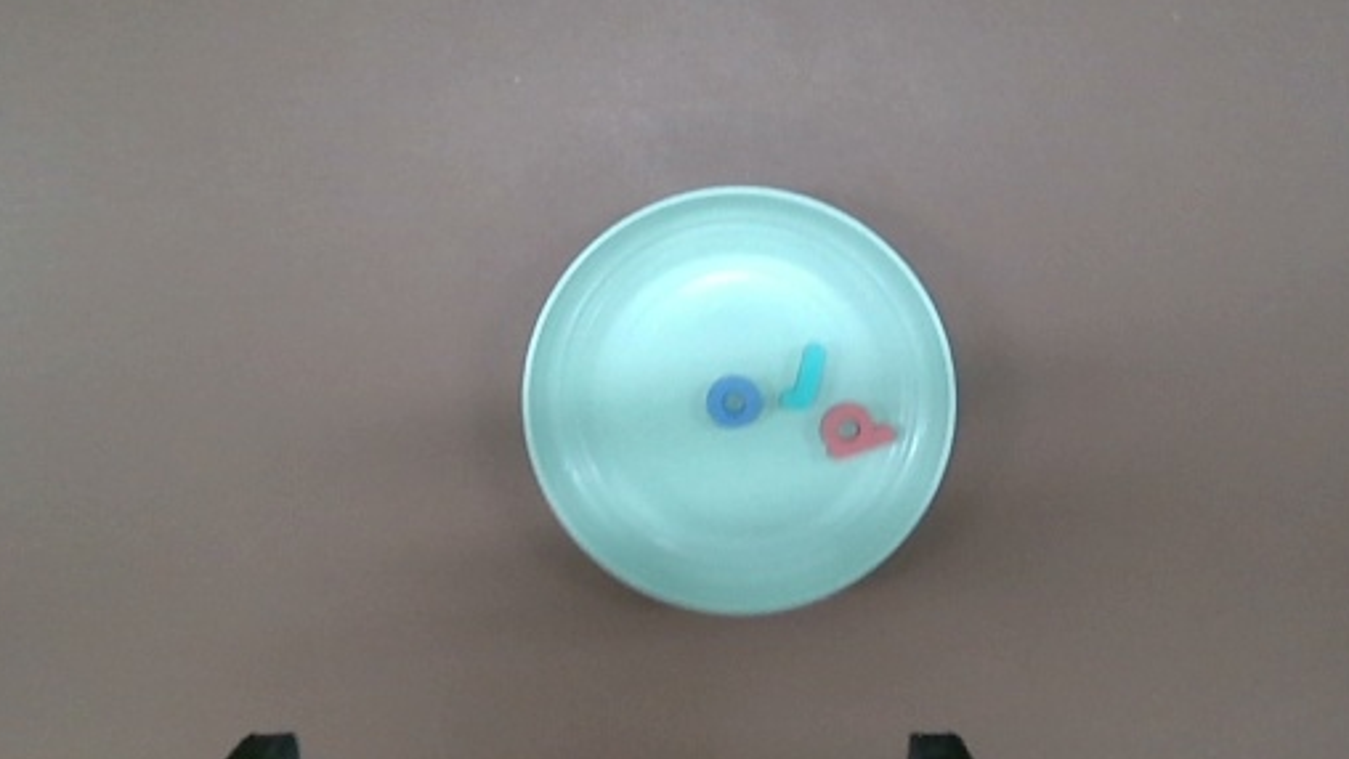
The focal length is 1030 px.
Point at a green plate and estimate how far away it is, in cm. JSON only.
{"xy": [736, 380], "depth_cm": 48.6}
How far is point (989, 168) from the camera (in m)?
0.48
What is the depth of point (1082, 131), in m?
0.47
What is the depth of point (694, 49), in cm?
47.5
